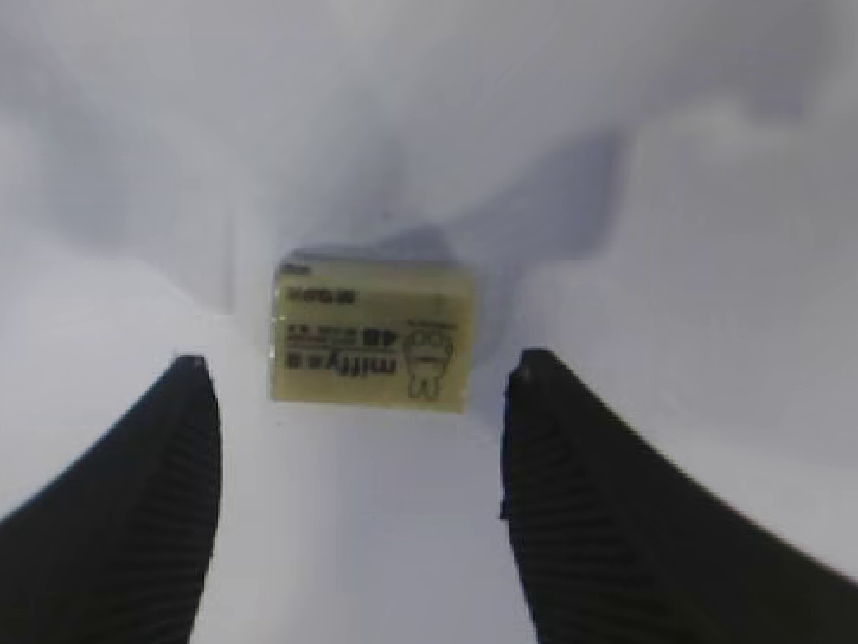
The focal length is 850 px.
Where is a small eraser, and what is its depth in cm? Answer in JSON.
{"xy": [365, 331], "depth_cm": 13.4}
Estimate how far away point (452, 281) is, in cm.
13.7
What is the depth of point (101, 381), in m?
0.151
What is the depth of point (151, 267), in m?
0.145
